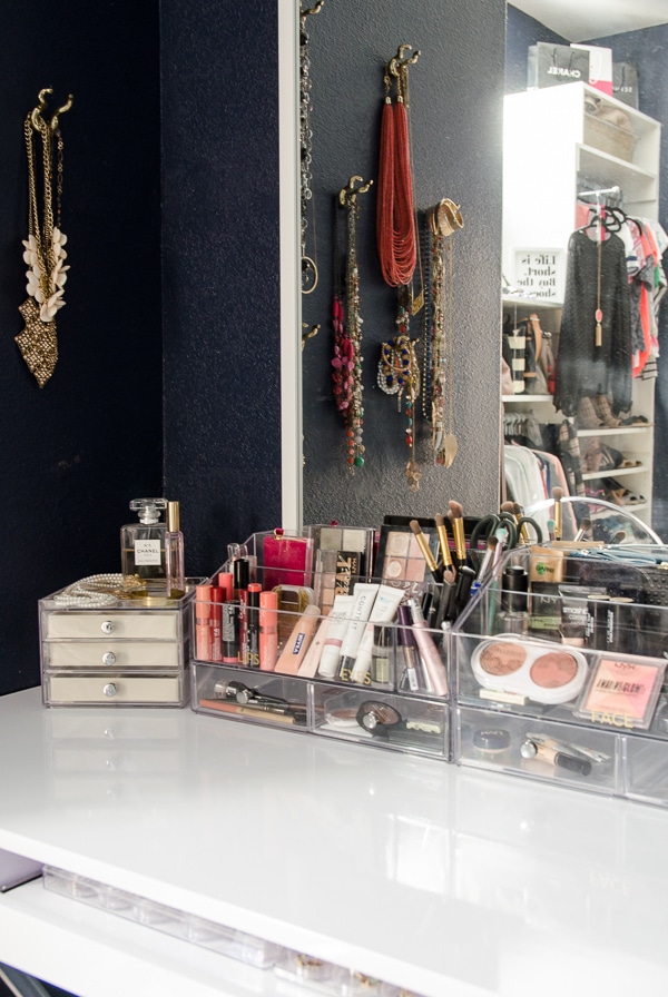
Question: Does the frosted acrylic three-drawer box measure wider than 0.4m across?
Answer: No

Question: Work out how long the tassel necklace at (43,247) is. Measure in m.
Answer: 0.38m

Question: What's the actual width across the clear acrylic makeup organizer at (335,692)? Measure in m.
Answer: 0.30m

